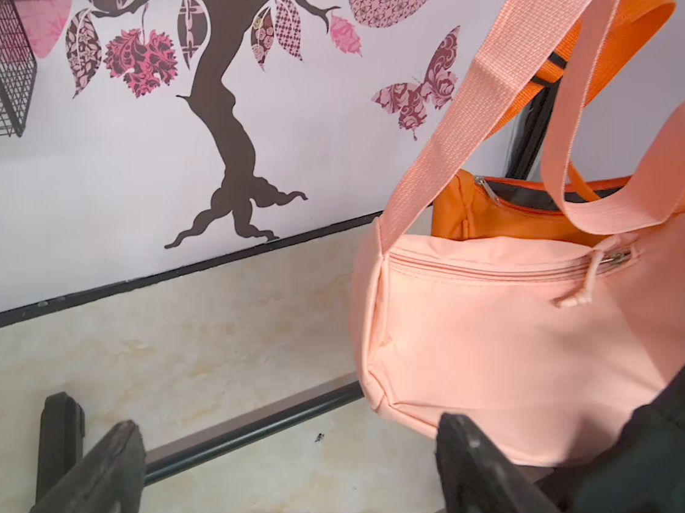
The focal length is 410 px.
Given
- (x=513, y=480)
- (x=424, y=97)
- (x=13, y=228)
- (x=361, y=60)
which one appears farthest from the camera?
(x=424, y=97)

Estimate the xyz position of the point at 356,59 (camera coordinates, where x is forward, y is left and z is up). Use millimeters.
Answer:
(608, -18, 282)

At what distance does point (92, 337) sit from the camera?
526mm

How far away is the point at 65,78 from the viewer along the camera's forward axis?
0.414 m

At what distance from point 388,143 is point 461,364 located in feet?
1.696

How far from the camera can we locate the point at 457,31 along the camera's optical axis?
0.676m

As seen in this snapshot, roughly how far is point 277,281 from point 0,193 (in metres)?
0.388

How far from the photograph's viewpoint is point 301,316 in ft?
1.983

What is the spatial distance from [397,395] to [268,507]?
9.86 inches

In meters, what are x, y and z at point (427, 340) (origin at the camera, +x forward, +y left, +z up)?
(0.307, -0.056, -0.054)

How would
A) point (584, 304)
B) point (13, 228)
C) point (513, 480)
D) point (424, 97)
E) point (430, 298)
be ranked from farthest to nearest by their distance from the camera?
point (424, 97), point (13, 228), point (584, 304), point (430, 298), point (513, 480)

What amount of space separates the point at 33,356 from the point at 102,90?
1.100 ft

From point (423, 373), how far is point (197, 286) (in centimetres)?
42.3

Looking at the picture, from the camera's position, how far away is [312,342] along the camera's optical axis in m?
0.578

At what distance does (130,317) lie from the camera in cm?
55.6

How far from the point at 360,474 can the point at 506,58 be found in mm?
417

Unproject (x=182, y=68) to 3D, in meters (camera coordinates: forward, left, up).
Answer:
(0.478, 0.204, 0.225)

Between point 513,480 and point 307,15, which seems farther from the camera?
point 307,15

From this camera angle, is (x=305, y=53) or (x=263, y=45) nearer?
(x=263, y=45)

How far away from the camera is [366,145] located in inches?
28.47

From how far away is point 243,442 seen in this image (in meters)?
0.468

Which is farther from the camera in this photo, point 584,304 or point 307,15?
point 307,15

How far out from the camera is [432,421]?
0.880 feet
